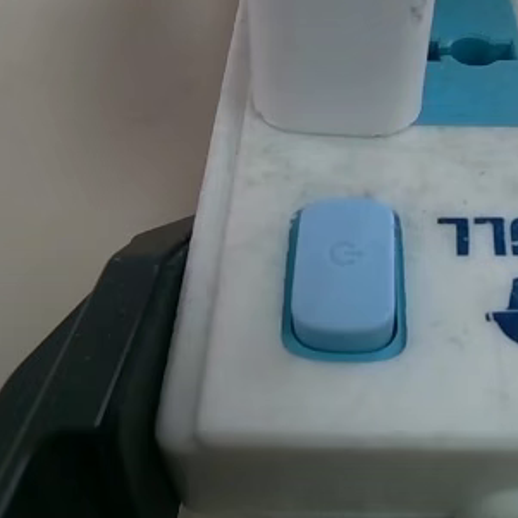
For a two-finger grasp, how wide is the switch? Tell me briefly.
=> About 11 mm.
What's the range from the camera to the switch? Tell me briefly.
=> It's roughly 77 mm from the lens.
